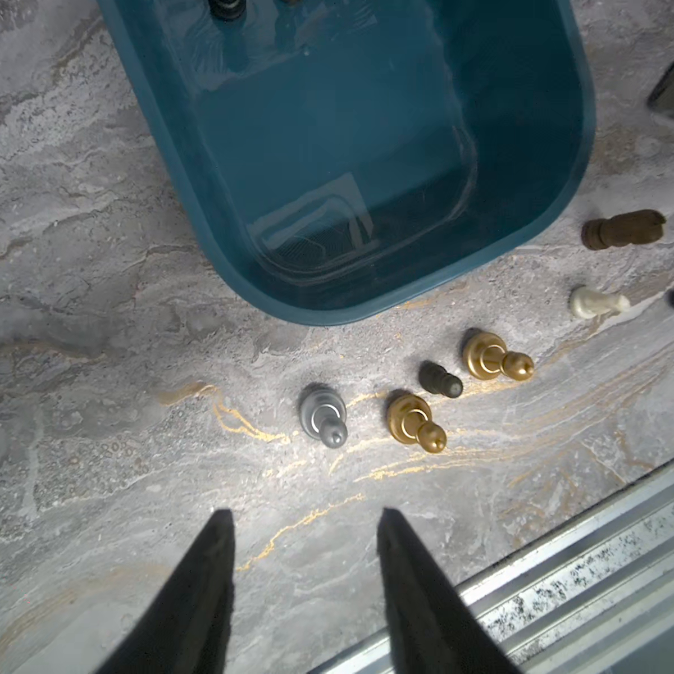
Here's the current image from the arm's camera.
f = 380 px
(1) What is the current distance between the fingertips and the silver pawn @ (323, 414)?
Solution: I estimate 3.7 in.
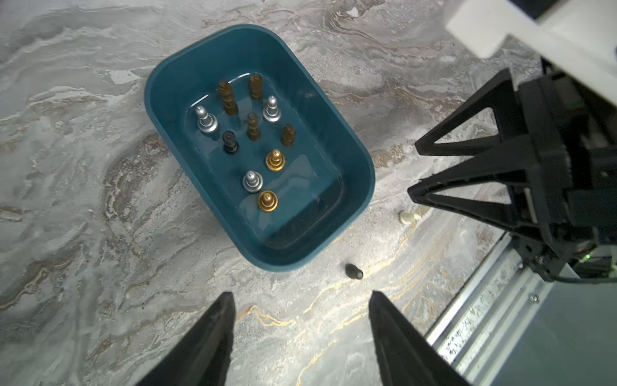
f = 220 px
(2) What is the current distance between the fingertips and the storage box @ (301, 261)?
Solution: I estimate 4.2 in.
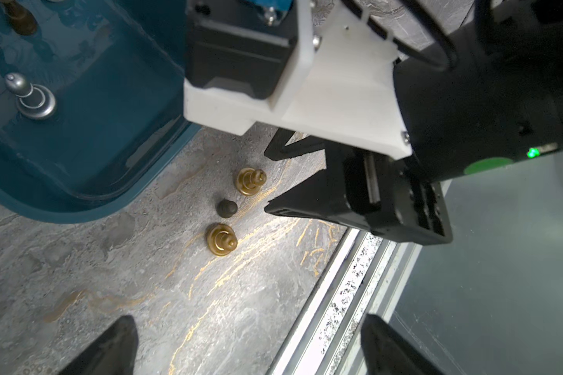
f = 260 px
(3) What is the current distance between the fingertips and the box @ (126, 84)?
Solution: I estimate 8.1 in.
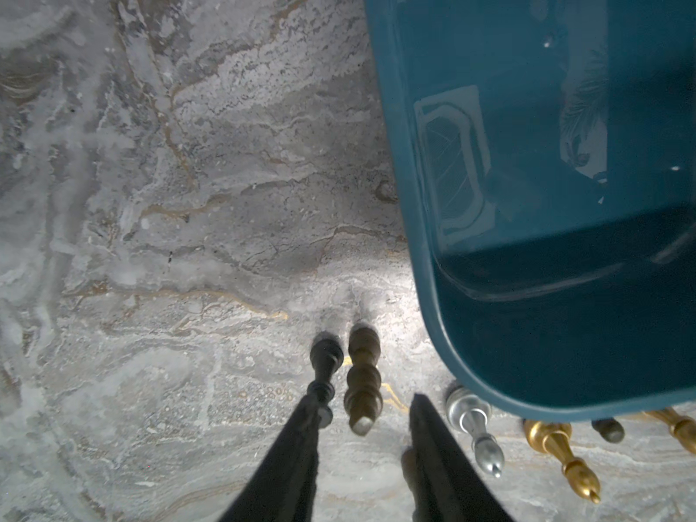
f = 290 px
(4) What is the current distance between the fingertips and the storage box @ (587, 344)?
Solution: I estimate 3.6 in.
